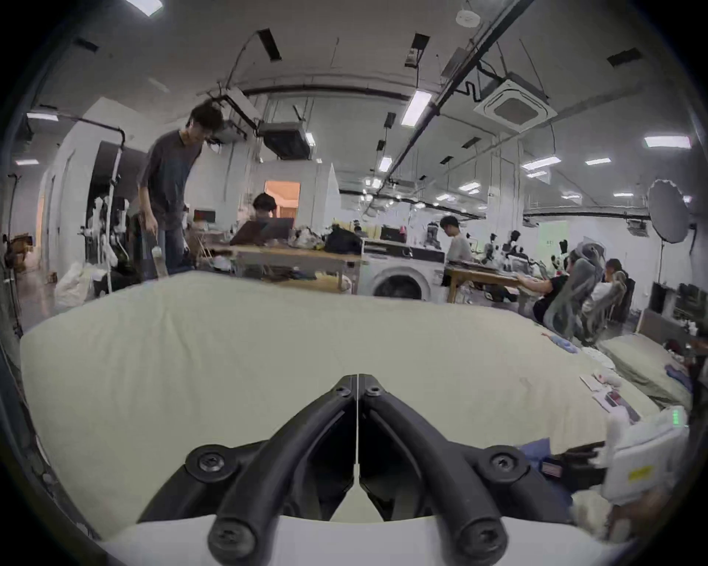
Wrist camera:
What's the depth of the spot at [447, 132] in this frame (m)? 5.593 m.
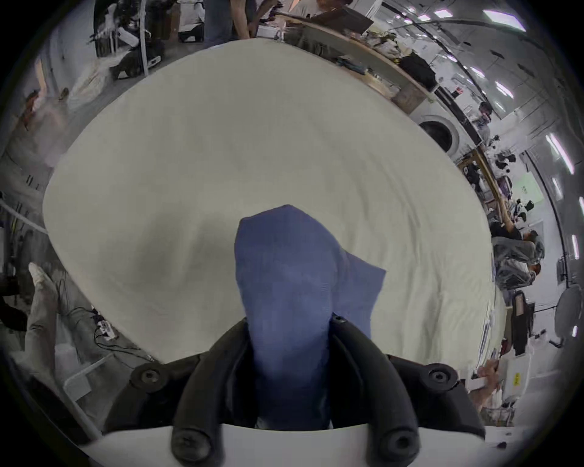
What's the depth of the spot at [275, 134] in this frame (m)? 0.270 m.
